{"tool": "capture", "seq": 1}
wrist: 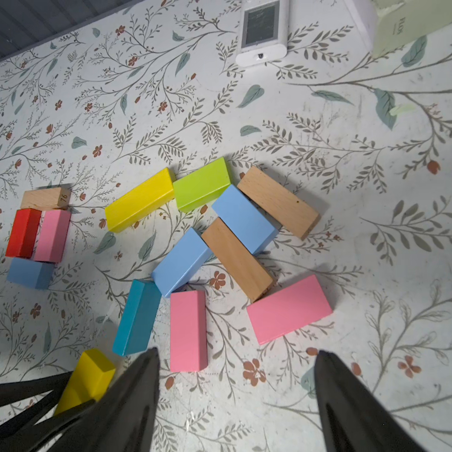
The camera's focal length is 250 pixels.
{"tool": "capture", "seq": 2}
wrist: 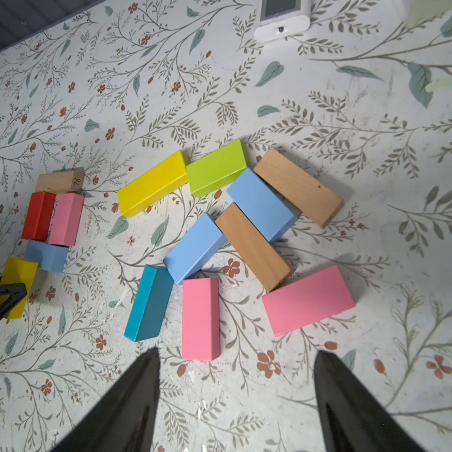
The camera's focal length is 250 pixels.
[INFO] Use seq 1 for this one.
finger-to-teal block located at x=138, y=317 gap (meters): 0.165
